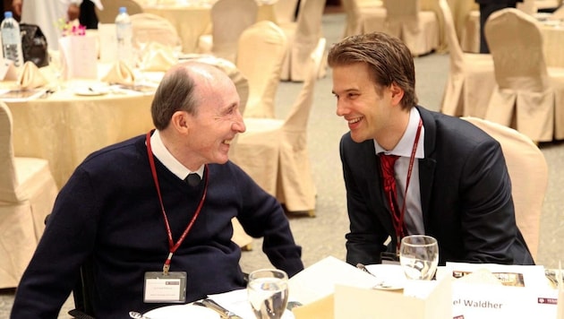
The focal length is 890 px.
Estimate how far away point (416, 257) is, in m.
1.871
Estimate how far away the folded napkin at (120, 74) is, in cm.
447.7
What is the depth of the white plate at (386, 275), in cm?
204.7
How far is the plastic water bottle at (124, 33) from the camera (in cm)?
491.0
